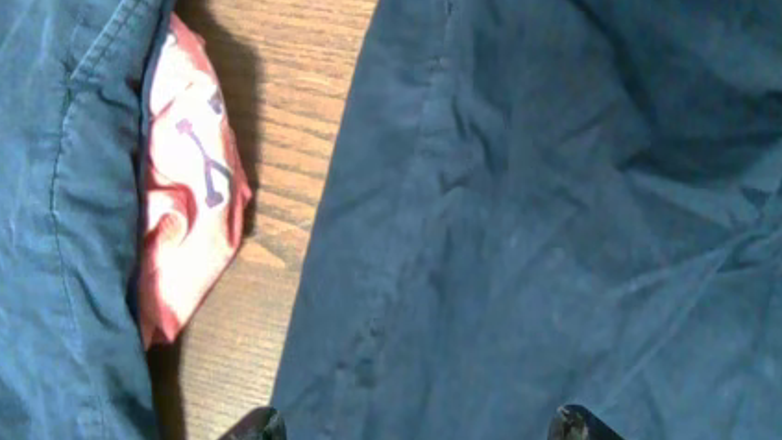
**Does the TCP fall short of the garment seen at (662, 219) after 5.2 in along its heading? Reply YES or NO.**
YES

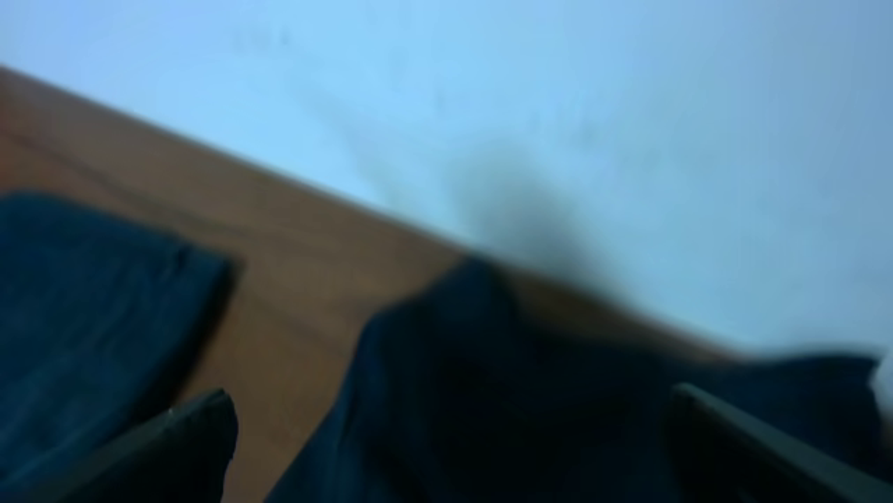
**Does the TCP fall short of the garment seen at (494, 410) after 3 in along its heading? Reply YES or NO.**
YES

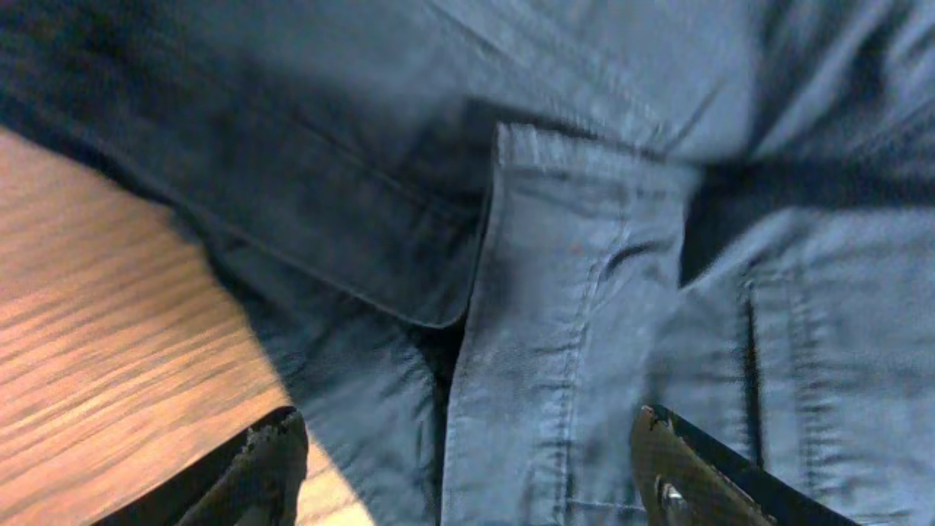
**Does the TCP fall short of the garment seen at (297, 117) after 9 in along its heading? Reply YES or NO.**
NO

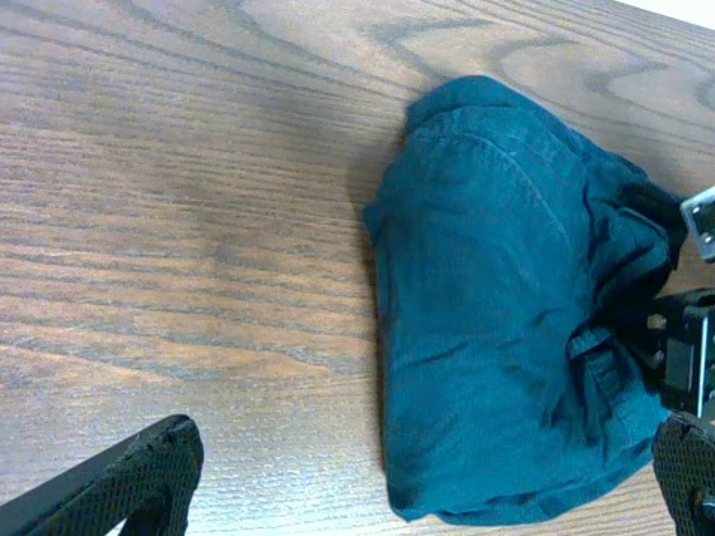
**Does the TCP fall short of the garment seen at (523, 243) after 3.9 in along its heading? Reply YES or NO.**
YES

